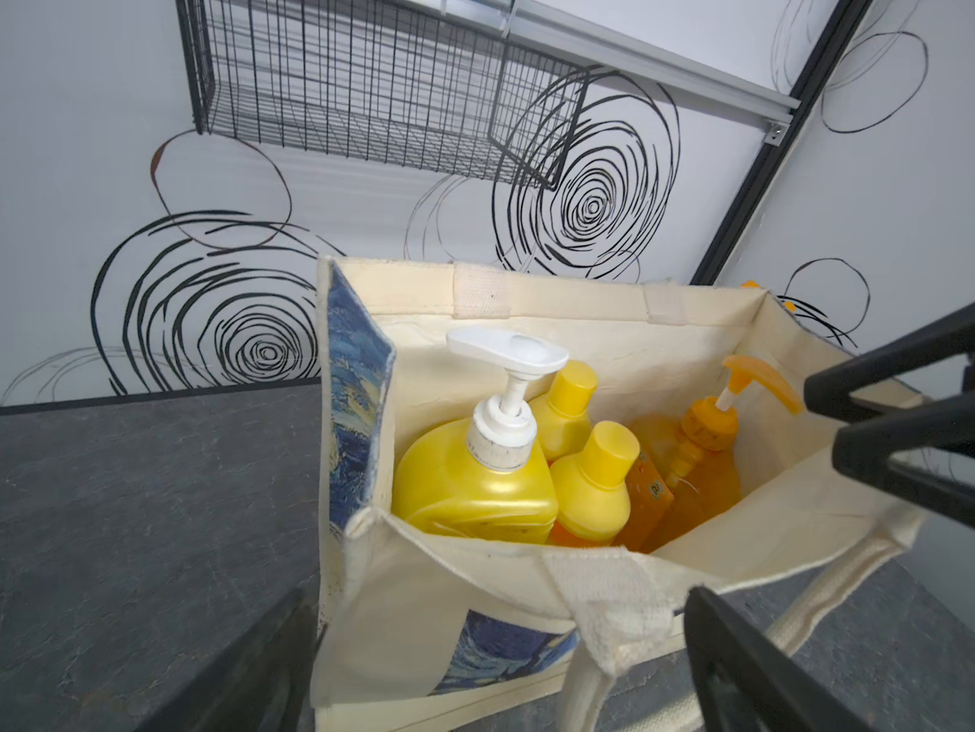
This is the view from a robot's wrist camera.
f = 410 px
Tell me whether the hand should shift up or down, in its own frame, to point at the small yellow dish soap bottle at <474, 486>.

Down

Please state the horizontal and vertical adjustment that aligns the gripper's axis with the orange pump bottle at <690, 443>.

Right 14.6 cm, down 9.8 cm

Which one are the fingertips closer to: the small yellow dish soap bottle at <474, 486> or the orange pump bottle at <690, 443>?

The small yellow dish soap bottle

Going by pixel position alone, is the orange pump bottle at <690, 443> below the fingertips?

No

